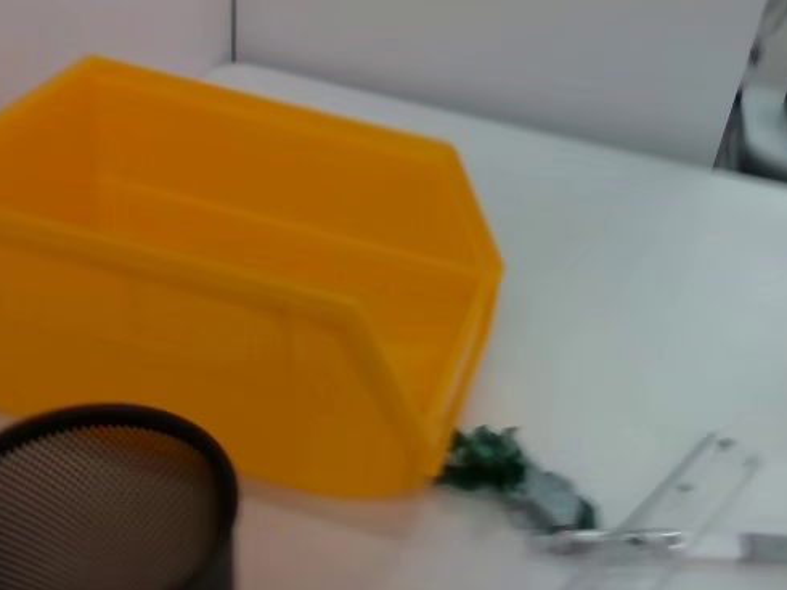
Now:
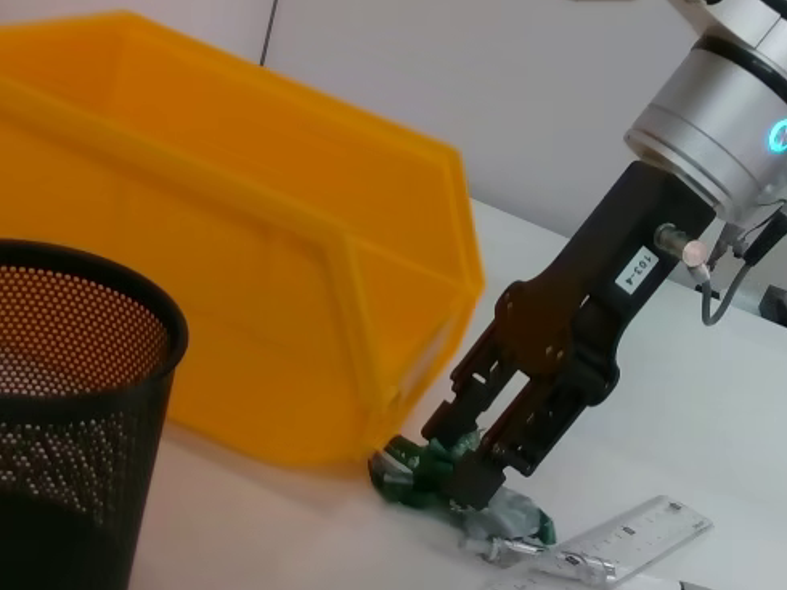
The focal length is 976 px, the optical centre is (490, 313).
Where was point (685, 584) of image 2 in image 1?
[748, 535]
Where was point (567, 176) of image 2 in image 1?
[566, 76]
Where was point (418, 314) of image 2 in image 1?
[445, 308]
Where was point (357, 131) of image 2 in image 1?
[348, 142]
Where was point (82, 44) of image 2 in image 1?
[55, 108]
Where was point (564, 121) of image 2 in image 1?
[554, 20]
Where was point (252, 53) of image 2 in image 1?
[220, 5]
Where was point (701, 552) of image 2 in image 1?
[757, 492]
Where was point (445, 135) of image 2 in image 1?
[434, 55]
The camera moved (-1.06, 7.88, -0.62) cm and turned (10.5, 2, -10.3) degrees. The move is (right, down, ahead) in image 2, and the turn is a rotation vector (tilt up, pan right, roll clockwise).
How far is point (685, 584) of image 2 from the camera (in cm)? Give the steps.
In image 1: (748, 535)
Lens distortion: small
With the camera's turn undone = (748, 535) rotated by (-10.5, -2, 10.3) degrees = (665, 773)
Parallax in y = 773 - 584 = 189 px
Pixels from centre = 773 - 313 = 460 px
Depth = (focal length * move down - pixels from centre * move ahead) / parallax = (976 * 7.88 - 460 * (-0.62)) / 189 = (7690.88 - (-285.2)) / 189 = 7976.08 / 189 = 42.2 cm
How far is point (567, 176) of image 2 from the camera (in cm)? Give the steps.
In image 1: (566, 76)
Lens distortion: small
With the camera's turn undone = (566, 76) rotated by (-10.5, -2, 10.3) degrees = (555, 273)
Parallax in y = 273 - 176 = 97 px
Pixels from centre = 273 - 313 = -40 px
Depth = (focal length * move down - pixels from centre * move ahead) / parallax = (976 * 7.88 - (-40) * (-0.62)) / 97 = (7690.88 - 24.8) / 97 = 7666.08 / 97 = 79.0 cm
